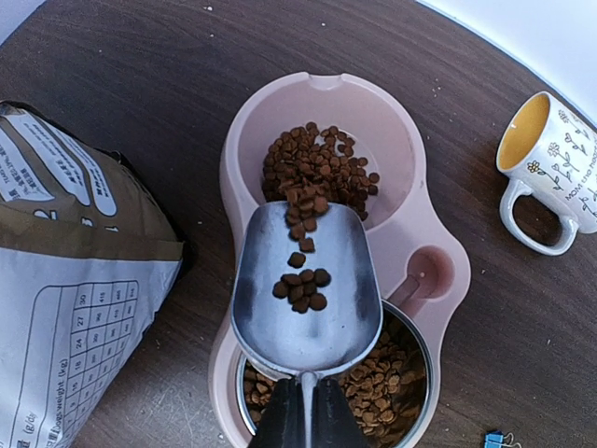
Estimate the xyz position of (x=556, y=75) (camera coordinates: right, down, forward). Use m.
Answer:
(0.354, -0.205, 0.310)

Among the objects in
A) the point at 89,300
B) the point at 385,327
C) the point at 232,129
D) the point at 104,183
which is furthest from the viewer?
the point at 232,129

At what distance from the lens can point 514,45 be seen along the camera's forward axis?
320 mm

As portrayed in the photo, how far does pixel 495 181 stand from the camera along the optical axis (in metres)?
0.262

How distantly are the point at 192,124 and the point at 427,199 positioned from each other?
0.672 feet

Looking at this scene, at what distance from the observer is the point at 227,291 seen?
0.226 meters

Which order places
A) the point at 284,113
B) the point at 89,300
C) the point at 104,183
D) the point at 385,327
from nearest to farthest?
1. the point at 89,300
2. the point at 104,183
3. the point at 385,327
4. the point at 284,113

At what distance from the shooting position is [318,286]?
0.120 m

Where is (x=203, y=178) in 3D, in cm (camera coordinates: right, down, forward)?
(-8.1, -3.5, 24.9)

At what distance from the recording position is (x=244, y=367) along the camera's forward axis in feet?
0.574

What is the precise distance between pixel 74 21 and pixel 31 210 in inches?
17.55

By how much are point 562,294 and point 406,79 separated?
0.269 metres

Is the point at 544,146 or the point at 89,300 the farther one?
the point at 544,146

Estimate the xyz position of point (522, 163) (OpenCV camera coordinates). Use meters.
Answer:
(0.177, -0.047, 0.210)

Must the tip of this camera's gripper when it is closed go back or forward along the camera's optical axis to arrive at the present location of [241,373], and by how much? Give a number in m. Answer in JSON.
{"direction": "forward", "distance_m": 0.079}

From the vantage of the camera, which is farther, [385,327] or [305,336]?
[385,327]

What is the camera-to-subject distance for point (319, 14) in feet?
1.019

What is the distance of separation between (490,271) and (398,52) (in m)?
0.240

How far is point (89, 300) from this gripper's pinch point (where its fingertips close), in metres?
0.091

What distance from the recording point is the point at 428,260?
0.197 meters

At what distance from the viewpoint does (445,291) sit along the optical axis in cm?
18.3

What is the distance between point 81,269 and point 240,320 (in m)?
0.063

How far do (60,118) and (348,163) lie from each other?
0.309 meters

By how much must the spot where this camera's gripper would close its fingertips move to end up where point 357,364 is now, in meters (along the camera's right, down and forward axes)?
(0.017, -0.005, 0.009)

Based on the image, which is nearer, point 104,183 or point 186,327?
point 104,183

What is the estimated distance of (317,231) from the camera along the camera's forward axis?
136 mm

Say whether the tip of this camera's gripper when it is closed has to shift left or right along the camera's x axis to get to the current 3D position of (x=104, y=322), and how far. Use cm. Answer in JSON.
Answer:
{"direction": "left", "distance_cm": 9.0}
